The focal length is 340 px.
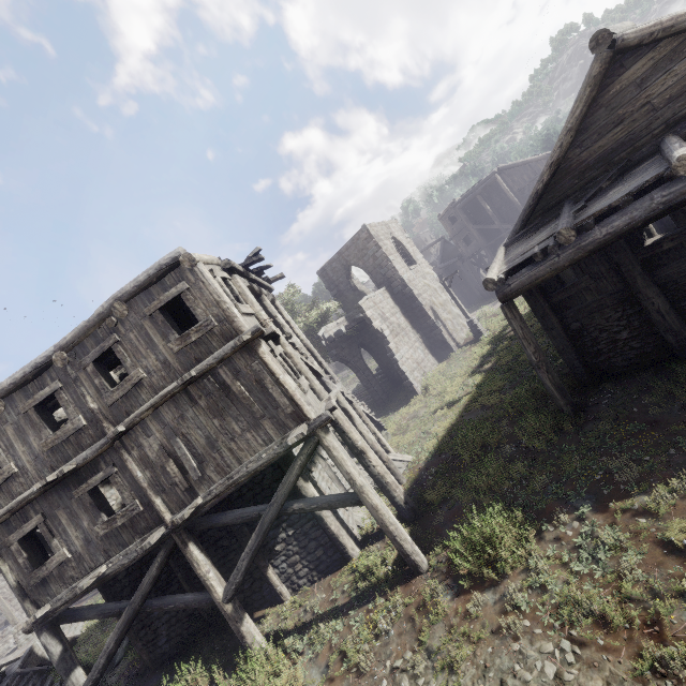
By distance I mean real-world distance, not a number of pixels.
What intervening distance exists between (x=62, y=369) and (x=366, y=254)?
66.4 ft

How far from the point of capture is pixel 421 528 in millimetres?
10031

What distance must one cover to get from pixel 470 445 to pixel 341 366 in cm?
3945

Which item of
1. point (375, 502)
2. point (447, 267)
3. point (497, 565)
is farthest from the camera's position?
point (447, 267)

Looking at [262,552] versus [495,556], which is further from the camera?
[262,552]

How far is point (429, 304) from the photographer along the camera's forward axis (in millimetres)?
25656

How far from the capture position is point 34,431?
9.36 m

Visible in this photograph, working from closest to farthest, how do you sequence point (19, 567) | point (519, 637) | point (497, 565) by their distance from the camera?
point (519, 637) < point (497, 565) < point (19, 567)

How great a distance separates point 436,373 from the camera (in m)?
23.0

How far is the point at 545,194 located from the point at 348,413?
967 centimetres

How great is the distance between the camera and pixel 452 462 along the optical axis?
12320 millimetres

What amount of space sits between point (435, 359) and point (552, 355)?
11.0 m

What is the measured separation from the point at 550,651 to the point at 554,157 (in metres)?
11.0

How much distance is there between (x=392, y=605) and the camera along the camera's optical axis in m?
8.09

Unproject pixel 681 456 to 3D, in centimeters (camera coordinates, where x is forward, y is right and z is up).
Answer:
(685, 675, -226)

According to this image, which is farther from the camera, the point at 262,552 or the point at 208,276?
the point at 262,552

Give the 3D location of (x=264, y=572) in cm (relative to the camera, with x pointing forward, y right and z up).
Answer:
(1093, -251, -733)

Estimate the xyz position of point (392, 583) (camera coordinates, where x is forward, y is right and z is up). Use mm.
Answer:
(8719, 1267, -6117)

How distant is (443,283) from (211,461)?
20994 mm

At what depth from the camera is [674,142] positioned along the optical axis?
7.39 meters

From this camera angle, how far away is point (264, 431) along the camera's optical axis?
892 cm

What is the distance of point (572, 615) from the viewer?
5.54 meters
